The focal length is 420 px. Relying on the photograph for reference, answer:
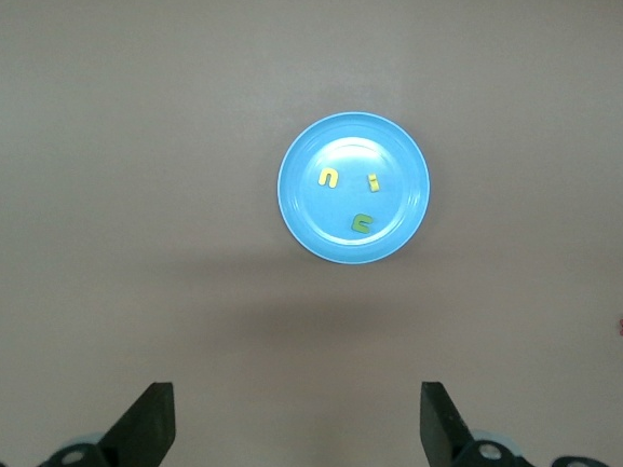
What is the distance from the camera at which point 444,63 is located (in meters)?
0.540

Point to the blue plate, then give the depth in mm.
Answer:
(393, 154), 553 mm

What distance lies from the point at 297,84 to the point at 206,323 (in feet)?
1.147

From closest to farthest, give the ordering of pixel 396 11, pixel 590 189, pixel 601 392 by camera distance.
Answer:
1. pixel 396 11
2. pixel 590 189
3. pixel 601 392

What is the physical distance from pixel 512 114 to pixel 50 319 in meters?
0.697

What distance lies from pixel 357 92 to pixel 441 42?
12.5 centimetres

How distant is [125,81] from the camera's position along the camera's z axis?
21.46 inches

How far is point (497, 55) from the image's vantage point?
1.767 ft

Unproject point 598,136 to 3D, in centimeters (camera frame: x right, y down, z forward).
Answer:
(39.2, -13.3, 55.4)

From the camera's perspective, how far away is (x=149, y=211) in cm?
57.1

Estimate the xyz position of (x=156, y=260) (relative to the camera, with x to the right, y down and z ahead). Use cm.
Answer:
(-21.4, 3.7, 58.2)

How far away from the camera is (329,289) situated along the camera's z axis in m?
0.587

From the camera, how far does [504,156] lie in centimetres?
55.9

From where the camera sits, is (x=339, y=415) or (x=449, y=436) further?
(x=339, y=415)

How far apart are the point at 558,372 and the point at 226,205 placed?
0.543m

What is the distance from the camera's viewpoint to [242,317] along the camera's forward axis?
59.4 cm

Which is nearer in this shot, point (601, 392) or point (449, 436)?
point (449, 436)

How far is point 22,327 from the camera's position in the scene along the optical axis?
59.7 cm
